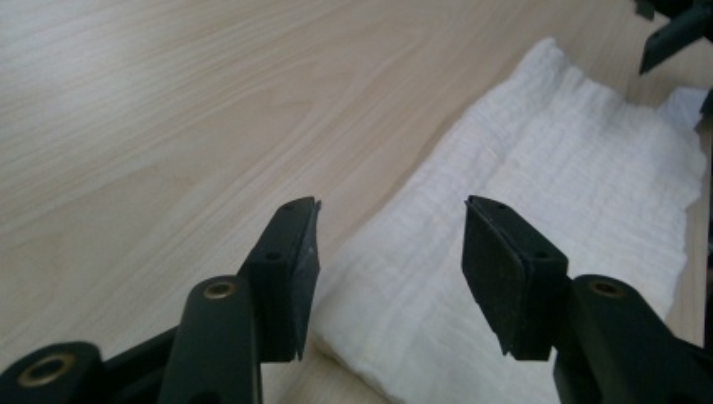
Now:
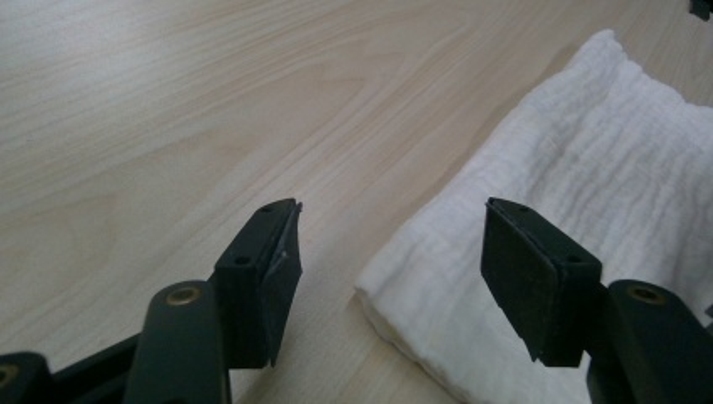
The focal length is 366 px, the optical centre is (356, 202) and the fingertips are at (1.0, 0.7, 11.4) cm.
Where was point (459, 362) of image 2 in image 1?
[395, 372]
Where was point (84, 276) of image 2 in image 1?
[28, 317]
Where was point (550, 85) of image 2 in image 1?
[492, 96]
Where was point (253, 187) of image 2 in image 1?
[200, 216]
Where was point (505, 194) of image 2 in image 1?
[443, 207]
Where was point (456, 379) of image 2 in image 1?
[392, 389]
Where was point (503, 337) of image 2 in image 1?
[440, 345]
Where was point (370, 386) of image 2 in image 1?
[313, 401]
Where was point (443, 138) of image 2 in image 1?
[389, 155]
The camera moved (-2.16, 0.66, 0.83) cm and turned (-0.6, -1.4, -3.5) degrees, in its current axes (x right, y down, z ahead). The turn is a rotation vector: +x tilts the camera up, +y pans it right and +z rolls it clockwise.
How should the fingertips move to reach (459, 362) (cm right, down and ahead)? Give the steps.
Match in image 1: (395, 372)
Lens distortion: small
Without the rotation = (395, 372) rotated by (0.6, 1.4, 3.5) degrees = (394, 370)
Shift in x = 394 - 459 = -65 px
Pixels from centre = 394 - 356 = 38 px
Depth = (focal length * move right - pixels from centre * move ahead) / shift = (366 * (-2.16) - 38 * 0.83) / (-65) = (-790.56 - 31.54) / (-65) = -822.1 / (-65) = 12.6 cm
Right of the camera = (x - centre x) * depth / focal length = (459 - 356) * 12.6 / 366 = 3.5 cm
Down from the camera = (y - centre y) * depth / focal length = (362 - 202) * 12.6 / 366 = 5.5 cm
From the fingertips = (right, down, depth) - fingertips = (3.5, 5.5, 12.6) - (1.0, 0.7, 11.4) = (2.5, 4.8, 1.2) cm
Is that point where the fingertips would close? no
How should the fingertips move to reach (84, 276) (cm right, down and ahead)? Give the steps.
Match in image 1: (28, 317)
Lens distortion: small
Without the rotation = (28, 317) rotated by (0.6, 1.4, 3.5) degrees = (39, 291)
Shift in x = 39 - 84 = -45 px
Pixels from centre = 39 - 356 = -317 px
Depth = (focal length * move right - pixels from centre * move ahead) / shift = (366 * (-2.16) - (-317) * 0.83) / (-45) = (-790.56 - (-263.11)) / (-45) = -527.45 / (-45) = 11.7 cm
Right of the camera = (x - centre x) * depth / focal length = (84 - 356) * 11.7 / 366 = -8.7 cm
Down from the camera = (y - centre y) * depth / focal length = (276 - 202) * 11.7 / 366 = 2.4 cm
From the fingertips = (right, down, depth) - fingertips = (-8.7, 2.4, 11.7) - (1.0, 0.7, 11.4) = (-9.7, 1.7, 0.3) cm
Is that point where the fingertips would close? no
